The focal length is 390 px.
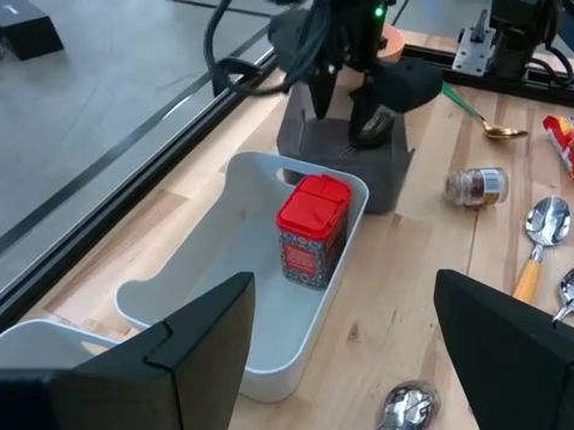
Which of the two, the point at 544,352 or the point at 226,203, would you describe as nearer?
the point at 544,352

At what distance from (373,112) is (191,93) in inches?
87.76

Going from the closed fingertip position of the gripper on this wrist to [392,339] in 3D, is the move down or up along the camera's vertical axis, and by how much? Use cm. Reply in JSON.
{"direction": "down", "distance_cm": 8.7}

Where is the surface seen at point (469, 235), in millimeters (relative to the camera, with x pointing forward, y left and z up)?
(400, -195, -22)

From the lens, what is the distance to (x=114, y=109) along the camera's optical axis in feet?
7.622

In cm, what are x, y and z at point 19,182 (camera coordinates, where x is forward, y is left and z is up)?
(191.1, 126.6, 15.6)

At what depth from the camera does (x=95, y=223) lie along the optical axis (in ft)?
1.361

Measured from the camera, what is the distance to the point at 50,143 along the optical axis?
2.113 meters

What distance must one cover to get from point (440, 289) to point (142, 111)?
243.7 centimetres

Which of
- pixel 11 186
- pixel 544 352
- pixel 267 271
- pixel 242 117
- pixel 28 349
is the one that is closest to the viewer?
pixel 544 352

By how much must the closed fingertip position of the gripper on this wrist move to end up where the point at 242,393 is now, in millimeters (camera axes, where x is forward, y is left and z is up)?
(190, 51, -118)

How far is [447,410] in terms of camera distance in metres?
0.284

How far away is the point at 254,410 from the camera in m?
0.294

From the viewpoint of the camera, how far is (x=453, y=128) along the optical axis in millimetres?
535

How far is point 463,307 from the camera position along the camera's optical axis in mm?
87

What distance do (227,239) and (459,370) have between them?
1.080 feet

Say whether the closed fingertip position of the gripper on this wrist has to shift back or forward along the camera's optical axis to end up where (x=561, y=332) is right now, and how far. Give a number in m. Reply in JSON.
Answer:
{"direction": "back", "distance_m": 0.042}

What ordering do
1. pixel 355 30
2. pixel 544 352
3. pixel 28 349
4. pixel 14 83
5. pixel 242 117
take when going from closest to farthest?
pixel 544 352
pixel 28 349
pixel 355 30
pixel 242 117
pixel 14 83

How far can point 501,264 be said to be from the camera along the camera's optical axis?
1.222ft

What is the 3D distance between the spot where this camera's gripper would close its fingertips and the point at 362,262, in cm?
28.2

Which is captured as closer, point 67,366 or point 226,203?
point 67,366

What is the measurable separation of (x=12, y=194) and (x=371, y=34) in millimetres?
2017

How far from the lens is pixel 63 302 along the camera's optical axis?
0.366 metres

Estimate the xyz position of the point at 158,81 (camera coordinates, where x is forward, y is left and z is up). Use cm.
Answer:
(253.3, 81.7, 85.3)

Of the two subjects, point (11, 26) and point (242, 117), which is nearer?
point (242, 117)

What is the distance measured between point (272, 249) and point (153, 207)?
0.497 ft

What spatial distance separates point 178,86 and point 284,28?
2294mm
